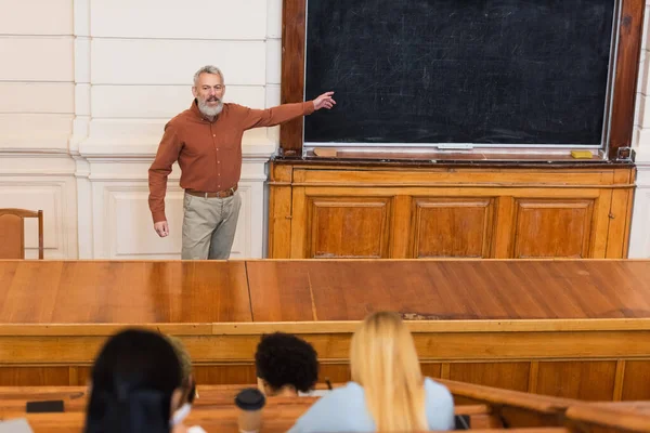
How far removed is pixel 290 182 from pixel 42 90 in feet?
5.11

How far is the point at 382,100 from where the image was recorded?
9.45 m

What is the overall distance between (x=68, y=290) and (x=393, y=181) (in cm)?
340

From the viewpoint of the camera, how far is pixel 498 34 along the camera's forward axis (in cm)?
939

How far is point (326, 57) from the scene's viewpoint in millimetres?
9256

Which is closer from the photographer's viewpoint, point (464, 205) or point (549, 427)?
point (549, 427)

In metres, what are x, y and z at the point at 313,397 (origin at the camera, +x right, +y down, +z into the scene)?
(-0.04, 0.57, 4.88)

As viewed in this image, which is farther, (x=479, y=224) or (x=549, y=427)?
(x=479, y=224)

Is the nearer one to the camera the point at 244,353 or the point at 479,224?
the point at 244,353

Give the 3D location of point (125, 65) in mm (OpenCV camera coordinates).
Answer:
(-1150, -869, 8935)

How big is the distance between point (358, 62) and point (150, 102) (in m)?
1.27

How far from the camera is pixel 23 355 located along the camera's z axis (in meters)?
5.82

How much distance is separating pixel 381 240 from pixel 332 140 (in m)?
0.70

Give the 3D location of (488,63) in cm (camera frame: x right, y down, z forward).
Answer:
(99, -93, 946)

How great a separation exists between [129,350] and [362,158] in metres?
6.41

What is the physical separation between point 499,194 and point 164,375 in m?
6.64

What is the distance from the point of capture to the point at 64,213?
930 cm

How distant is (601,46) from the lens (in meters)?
9.53

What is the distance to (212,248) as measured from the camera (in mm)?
8769

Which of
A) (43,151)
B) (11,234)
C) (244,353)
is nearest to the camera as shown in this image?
(244,353)

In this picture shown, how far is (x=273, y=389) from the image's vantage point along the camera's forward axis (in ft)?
16.2

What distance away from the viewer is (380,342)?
164 inches

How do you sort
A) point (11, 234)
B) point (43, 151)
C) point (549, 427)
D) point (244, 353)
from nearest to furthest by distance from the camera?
point (549, 427) < point (244, 353) < point (11, 234) < point (43, 151)
